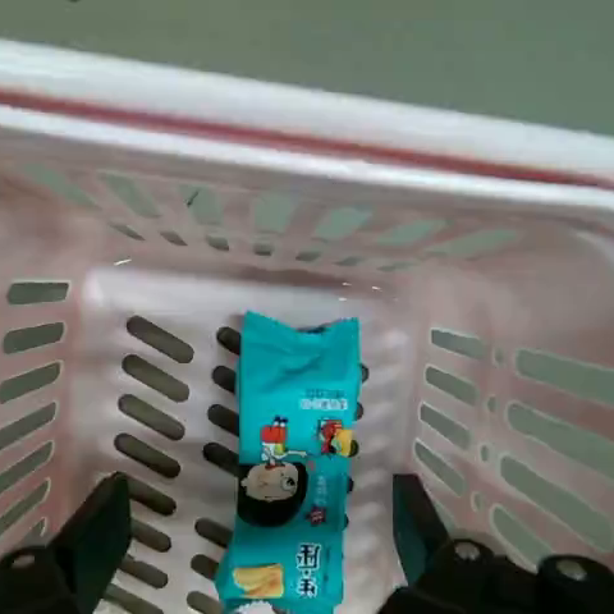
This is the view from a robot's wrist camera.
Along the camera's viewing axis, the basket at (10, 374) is 0.168 metres out.
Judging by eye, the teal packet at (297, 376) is 0.201 metres from the camera.
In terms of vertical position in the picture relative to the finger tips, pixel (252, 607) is further down.
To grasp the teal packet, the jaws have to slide right.
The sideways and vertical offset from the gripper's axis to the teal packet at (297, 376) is 0.010 metres to the right and 0.022 metres up.
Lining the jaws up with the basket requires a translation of 0.087 metres to the left and 0.031 metres up.
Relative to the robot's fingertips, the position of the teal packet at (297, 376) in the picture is higher.
